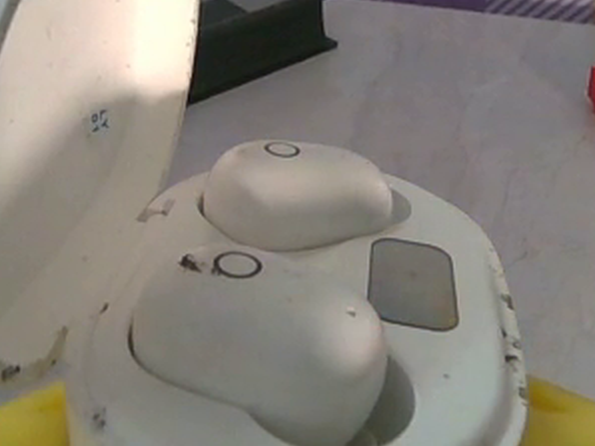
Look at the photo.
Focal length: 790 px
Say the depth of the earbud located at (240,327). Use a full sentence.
The camera sees the earbud located at (240,327) at a depth of 62 millimeters.
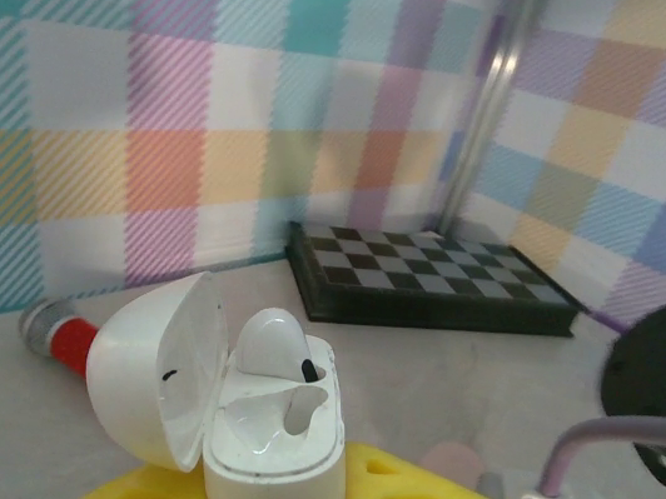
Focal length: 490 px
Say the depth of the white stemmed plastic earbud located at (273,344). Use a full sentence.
The camera sees the white stemmed plastic earbud located at (273,344) at a depth of 85 millimeters.
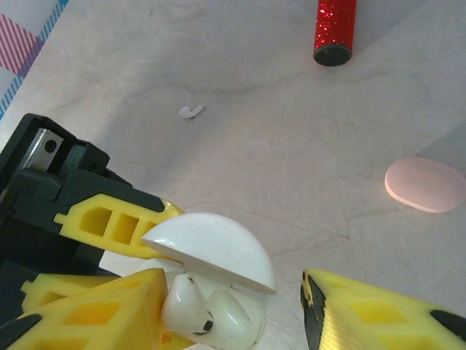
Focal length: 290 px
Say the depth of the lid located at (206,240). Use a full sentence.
The camera sees the lid located at (206,240) at a depth of 88 millimeters.
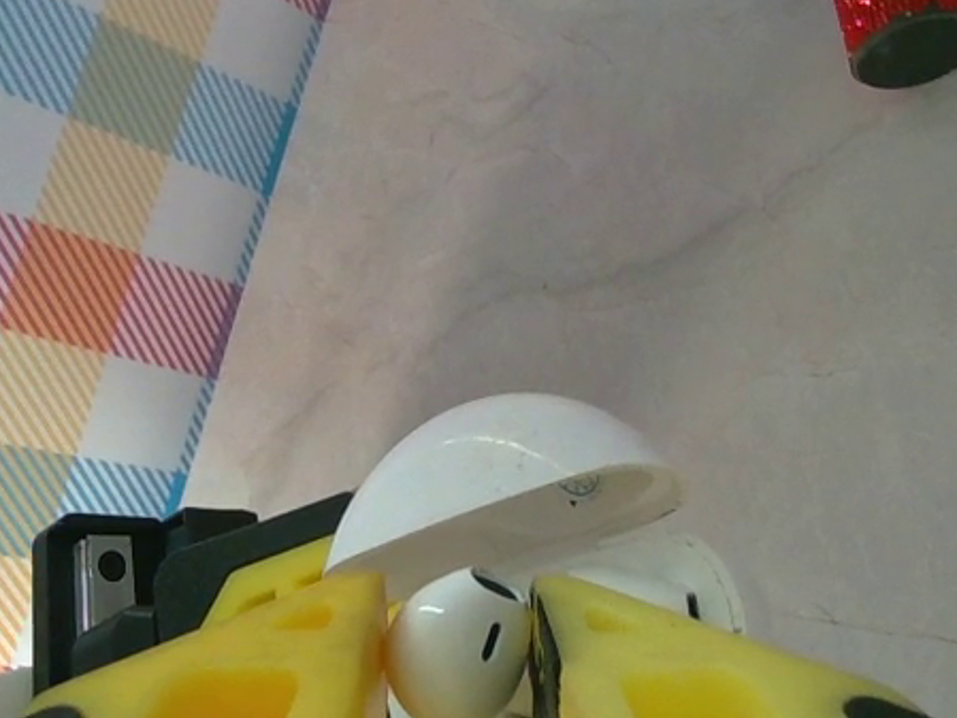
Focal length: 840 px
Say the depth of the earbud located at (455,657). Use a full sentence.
The camera sees the earbud located at (455,657) at a depth of 79 millimeters.
